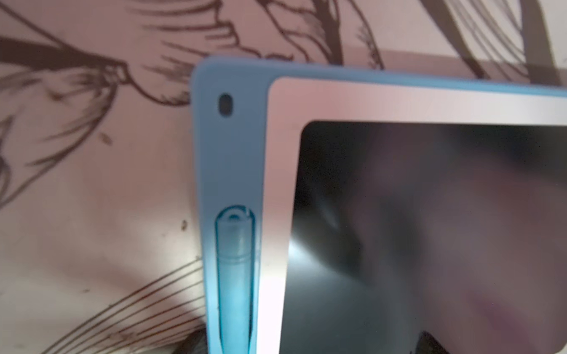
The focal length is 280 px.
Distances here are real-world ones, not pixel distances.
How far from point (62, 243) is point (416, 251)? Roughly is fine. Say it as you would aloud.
ten centimetres
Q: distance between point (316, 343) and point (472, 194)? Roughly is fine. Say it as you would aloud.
seven centimetres
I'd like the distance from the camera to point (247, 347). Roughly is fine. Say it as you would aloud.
nine centimetres
